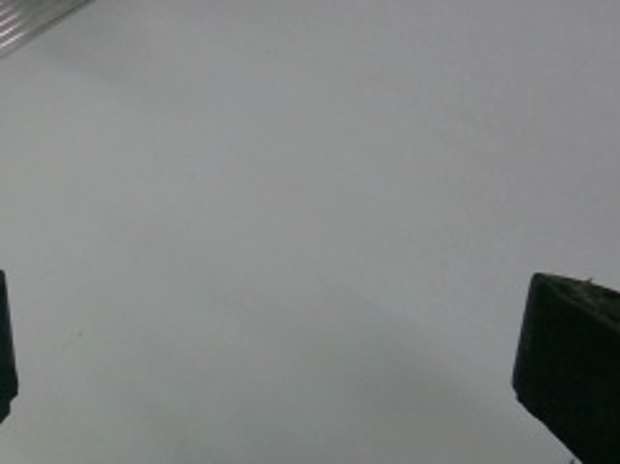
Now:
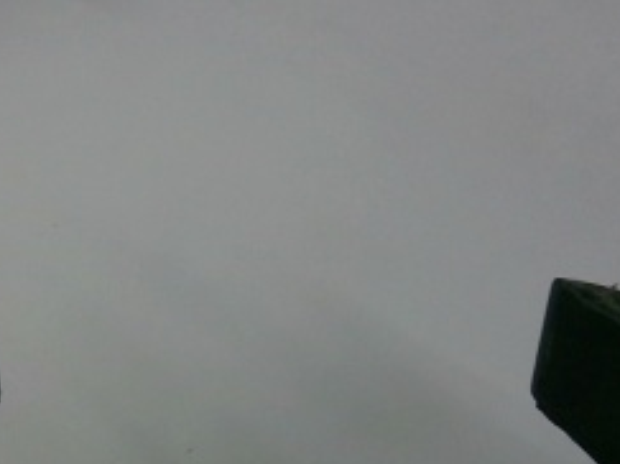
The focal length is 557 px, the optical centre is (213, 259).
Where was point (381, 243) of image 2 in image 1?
[464, 365]
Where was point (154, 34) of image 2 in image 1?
[190, 96]
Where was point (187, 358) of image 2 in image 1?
out of view
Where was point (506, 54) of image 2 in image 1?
[597, 115]
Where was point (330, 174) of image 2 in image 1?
[398, 272]
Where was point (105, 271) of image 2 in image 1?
[140, 398]
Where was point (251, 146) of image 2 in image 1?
[303, 235]
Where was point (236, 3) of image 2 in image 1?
[280, 57]
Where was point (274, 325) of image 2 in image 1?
out of view
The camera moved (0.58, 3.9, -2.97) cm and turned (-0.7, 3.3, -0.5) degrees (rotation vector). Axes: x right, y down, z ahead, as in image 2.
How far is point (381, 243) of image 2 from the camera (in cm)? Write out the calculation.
Same point in image 1: (464, 365)
Lens distortion: small
Without the rotation = (464, 365) rotated by (0.7, -3.3, 0.5) degrees = (425, 358)
Shift in y = 358 - 243 = 115 px
Pixels from centre = 358 - 259 = 99 px
Depth = (focal length * move down - pixels from centre * move ahead) / shift = (557 * 3.9 - 99 * (-2.97)) / 115 = (2172.3 - (-294.03)) / 115 = 2466.33 / 115 = 21.4 cm
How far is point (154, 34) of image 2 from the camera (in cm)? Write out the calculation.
Same point in image 1: (190, 96)
Lens distortion: small
Without the rotation = (190, 96) rotated by (0.7, -3.3, 0.5) degrees = (159, 88)
Shift in y = 88 - 34 = 54 px
Pixels from centre = 88 - 259 = -171 px
Depth = (focal length * move down - pixels from centre * move ahead) / shift = (557 * 3.9 - (-171) * (-2.97)) / 54 = (2172.3 - 507.87) / 54 = 1664.43 / 54 = 30.8 cm
